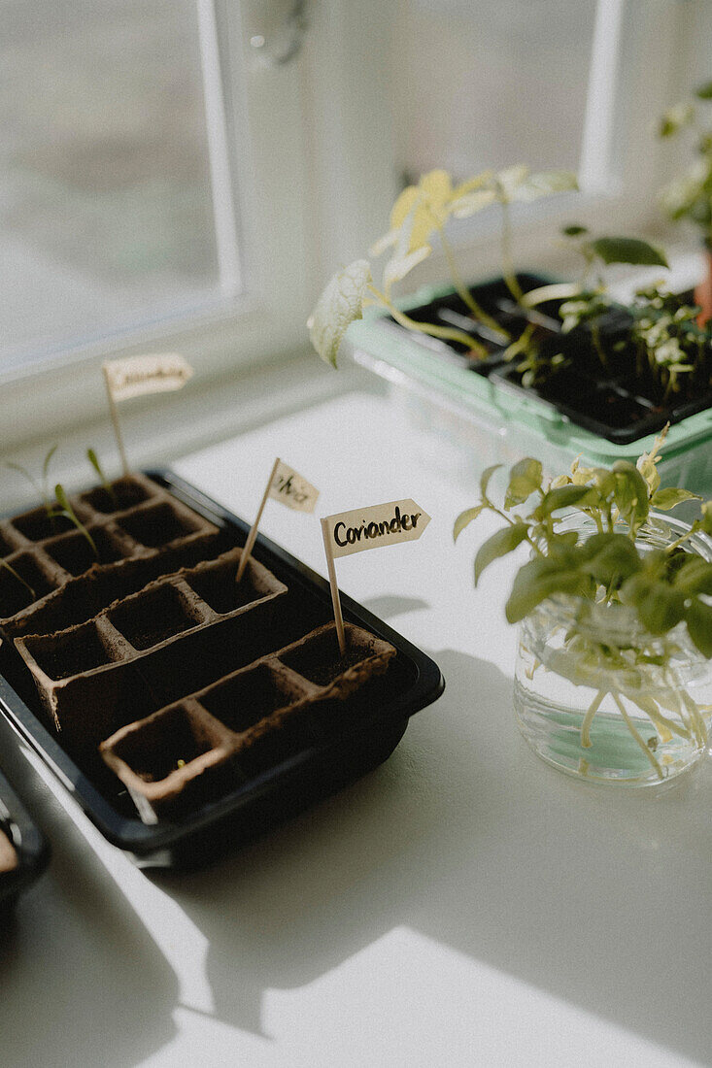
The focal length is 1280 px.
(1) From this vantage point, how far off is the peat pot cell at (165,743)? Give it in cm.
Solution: 57.1 cm
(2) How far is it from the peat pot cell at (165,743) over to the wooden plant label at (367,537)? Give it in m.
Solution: 0.131 m
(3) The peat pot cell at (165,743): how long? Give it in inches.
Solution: 1.7 in
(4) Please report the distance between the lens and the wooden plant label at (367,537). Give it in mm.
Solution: 598 mm
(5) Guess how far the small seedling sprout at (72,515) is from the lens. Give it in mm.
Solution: 663 mm
